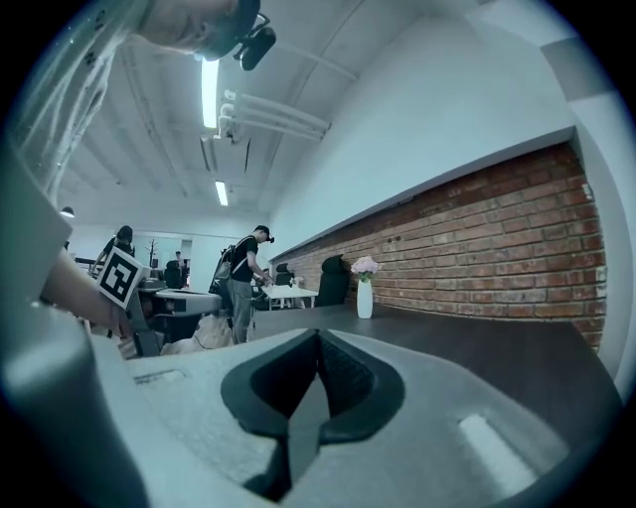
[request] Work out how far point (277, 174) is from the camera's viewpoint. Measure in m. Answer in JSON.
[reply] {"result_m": 3.110}
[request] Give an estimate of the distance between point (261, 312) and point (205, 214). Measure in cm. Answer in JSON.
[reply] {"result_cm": 495.0}
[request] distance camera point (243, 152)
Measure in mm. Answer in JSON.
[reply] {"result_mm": 2043}
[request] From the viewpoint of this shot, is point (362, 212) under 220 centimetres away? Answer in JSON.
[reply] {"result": true}
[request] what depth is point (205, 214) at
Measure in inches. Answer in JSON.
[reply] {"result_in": 159.6}
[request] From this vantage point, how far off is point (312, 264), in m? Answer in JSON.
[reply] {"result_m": 2.099}
